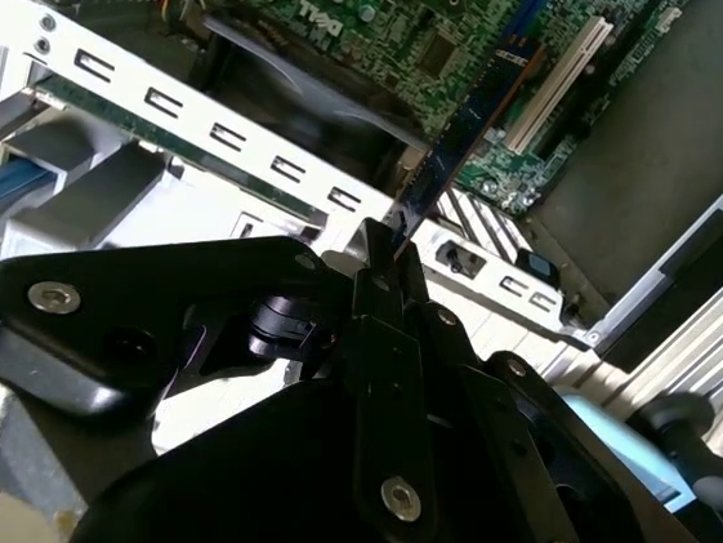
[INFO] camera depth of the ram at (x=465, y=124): 0.14 m.
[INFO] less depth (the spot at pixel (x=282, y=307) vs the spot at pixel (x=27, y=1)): The spot at pixel (x=282, y=307).
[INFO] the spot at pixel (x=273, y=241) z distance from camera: 0.11 m.
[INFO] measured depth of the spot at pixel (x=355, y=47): 0.30 m.
